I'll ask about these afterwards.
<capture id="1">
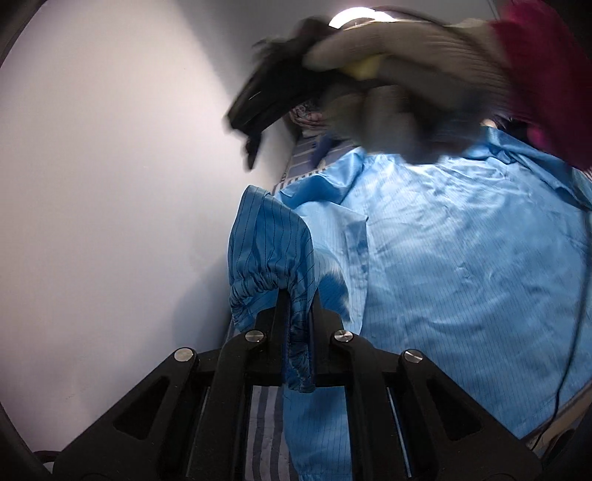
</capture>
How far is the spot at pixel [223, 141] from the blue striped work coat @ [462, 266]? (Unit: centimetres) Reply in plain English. The straight-line distance between the spot at pixel [223, 141] and the blue striped work coat @ [462, 266] is 55.4 centimetres.
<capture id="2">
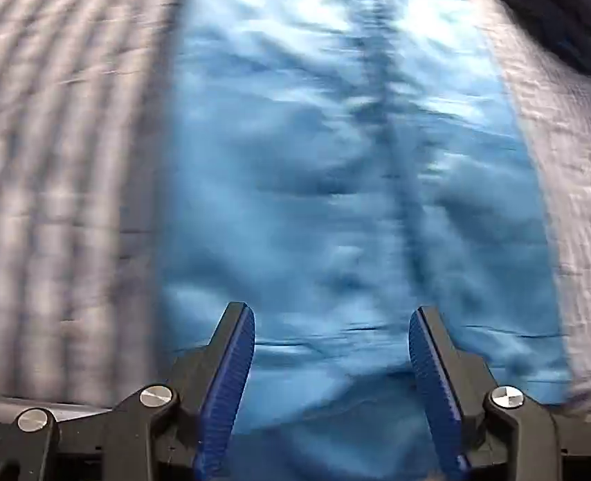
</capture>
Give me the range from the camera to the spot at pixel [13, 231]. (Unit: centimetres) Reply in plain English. The spot at pixel [13, 231] is at a depth of 16.5 centimetres.
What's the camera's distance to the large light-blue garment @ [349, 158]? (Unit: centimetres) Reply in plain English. The large light-blue garment @ [349, 158] is at a depth of 25.9 centimetres.
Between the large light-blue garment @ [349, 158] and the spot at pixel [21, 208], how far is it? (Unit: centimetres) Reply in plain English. distance from the spot at pixel [21, 208] to the large light-blue garment @ [349, 158] is roughly 18.8 centimetres
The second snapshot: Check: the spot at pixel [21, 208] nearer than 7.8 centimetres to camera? No
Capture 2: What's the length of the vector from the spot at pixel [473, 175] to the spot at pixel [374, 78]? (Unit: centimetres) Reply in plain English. Taking depth into account, the spot at pixel [473, 175] and the spot at pixel [374, 78] are 10.2 centimetres apart.
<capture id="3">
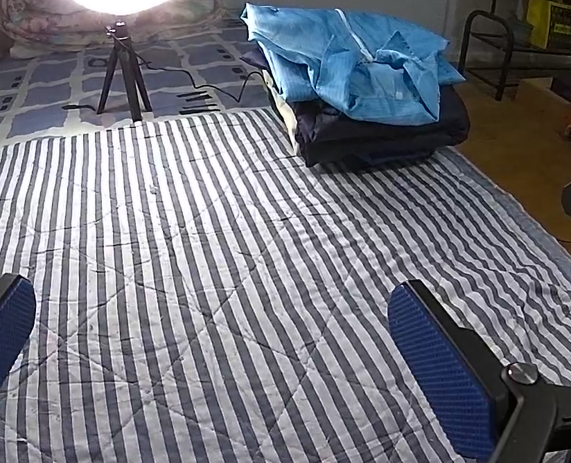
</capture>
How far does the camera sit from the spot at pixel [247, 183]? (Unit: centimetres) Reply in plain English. Along the camera's viewing axis, the spot at pixel [247, 183] is 62.6 centimetres out.
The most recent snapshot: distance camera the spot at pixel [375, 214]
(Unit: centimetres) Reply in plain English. The z-distance from the camera to the spot at pixel [375, 214] is 58.8 centimetres.
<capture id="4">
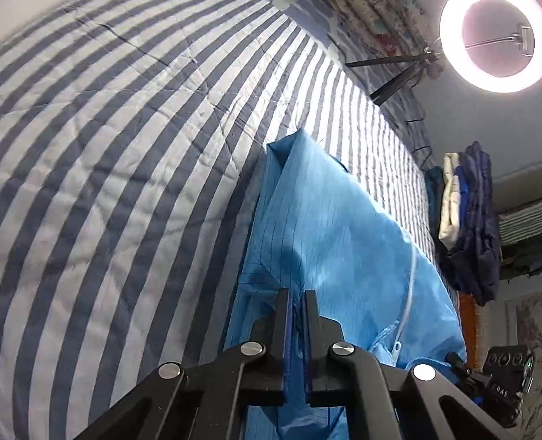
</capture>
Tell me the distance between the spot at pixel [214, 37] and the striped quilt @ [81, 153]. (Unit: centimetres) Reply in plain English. Measured in 3D, the distance from the spot at pixel [214, 37] to the striped quilt @ [81, 153] is 19.3 centimetres.
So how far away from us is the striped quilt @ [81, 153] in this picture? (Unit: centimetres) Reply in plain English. The striped quilt @ [81, 153] is at a depth of 11.9 centimetres.
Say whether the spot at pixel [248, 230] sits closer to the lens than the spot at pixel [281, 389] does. No
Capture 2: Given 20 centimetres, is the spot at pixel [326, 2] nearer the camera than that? No
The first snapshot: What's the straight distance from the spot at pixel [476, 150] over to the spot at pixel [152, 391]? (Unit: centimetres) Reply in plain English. Between the spot at pixel [476, 150] and the spot at pixel [152, 391], the distance is 68.9 centimetres.
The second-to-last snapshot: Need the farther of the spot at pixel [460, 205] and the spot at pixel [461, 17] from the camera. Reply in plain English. Of the spot at pixel [460, 205] and the spot at pixel [461, 17], the one farther from the camera is the spot at pixel [461, 17].
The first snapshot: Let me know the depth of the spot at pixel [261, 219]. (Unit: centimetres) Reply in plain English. The estimated depth of the spot at pixel [261, 219] from the camera is 12.3 centimetres.
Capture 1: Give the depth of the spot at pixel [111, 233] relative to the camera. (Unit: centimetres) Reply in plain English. The camera sees the spot at pixel [111, 233] at a depth of 21.1 centimetres.
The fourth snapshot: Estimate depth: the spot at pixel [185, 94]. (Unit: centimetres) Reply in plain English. The camera depth at the spot at pixel [185, 94] is 18.2 centimetres.
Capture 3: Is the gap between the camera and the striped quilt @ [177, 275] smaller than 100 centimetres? Yes
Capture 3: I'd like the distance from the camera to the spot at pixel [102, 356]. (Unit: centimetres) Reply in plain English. The range from the camera to the spot at pixel [102, 356] is 38.1 centimetres.
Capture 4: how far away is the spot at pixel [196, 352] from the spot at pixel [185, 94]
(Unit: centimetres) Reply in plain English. The direct distance between the spot at pixel [185, 94] and the spot at pixel [196, 352] works out to 18.1 centimetres.
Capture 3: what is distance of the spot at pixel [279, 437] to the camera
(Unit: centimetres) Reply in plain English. The z-distance from the camera to the spot at pixel [279, 437] is 34.5 centimetres.
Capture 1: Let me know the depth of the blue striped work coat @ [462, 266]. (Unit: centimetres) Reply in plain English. From where the picture was taken, the blue striped work coat @ [462, 266] is about 24.5 centimetres away.
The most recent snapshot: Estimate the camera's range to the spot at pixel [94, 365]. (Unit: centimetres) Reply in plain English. Seen from the camera, the spot at pixel [94, 365] lies at a depth of 9.4 centimetres.
